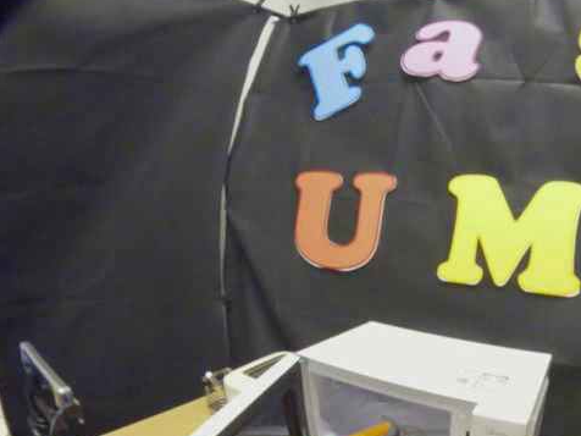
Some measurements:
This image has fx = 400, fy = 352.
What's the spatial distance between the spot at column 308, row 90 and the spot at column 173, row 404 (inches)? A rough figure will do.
Measured point to point, the spot at column 308, row 90 and the spot at column 173, row 404 are 45 in apart.
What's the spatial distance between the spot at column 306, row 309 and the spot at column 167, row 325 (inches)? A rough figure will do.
Measured point to point, the spot at column 306, row 309 and the spot at column 167, row 325 are 17 in apart.
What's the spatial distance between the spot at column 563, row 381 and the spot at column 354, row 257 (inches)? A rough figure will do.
Measured point to point, the spot at column 563, row 381 and the spot at column 354, row 257 are 26 in apart.
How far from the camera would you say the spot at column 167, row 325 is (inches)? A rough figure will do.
From where the picture was taken, the spot at column 167, row 325 is about 43 in away.
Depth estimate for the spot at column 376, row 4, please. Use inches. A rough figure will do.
As far as I can tell, the spot at column 376, row 4 is 44 in from the camera.
